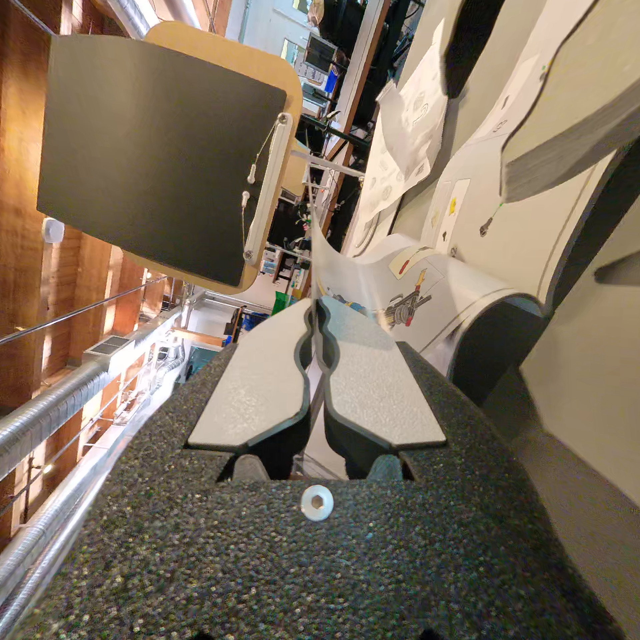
how much deeper in the frame is point [57, 272] than point [89, 123]
Measure in cm. A rough figure will do. Say it as you would aloud. Three hundred eight centimetres.
Find the depth of point [306, 212]. Measure in cm. A rough figure will do. Say it as you would aloud. Two hundred five centimetres.
How far is point [278, 268] from me, looking through this camera (cm)? A rough figure will do. Say it as you would aloud. Three hundred eighty-nine centimetres.
how far away is point [94, 26] from the camera in this shot
Measure in cm. A rough figure will do. Say it as you would aloud. Two hundred ninety-two centimetres.
depth from camera for point [55, 255]
Measure in cm. A rough figure will do. Say it as you would aloud. Three hundred thirty-nine centimetres.
Can you tell how far point [20, 535] is from the camera (cm)? A rough figure will do. Say it as you would aloud. Three hundred fifty centimetres.
